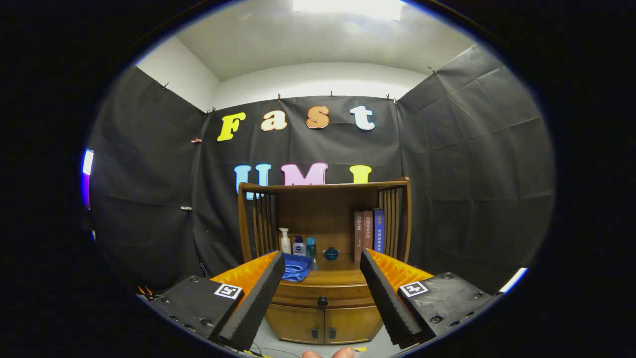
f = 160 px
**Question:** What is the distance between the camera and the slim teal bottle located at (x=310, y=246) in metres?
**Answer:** 0.660 m

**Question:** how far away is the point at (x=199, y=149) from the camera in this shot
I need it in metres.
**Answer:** 1.152 m

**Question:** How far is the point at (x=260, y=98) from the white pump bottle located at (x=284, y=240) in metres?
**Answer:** 1.670 m

